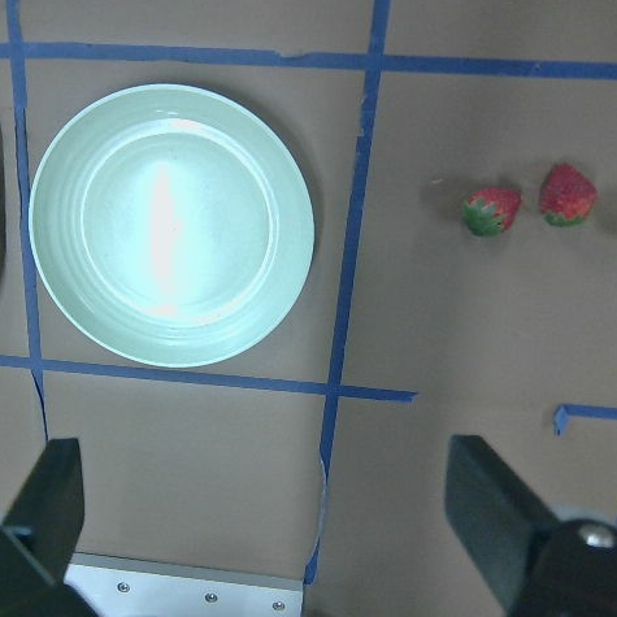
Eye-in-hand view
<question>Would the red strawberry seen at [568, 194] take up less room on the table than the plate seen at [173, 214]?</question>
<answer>yes</answer>
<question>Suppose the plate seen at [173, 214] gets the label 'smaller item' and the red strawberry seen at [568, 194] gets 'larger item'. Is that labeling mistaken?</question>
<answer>yes</answer>
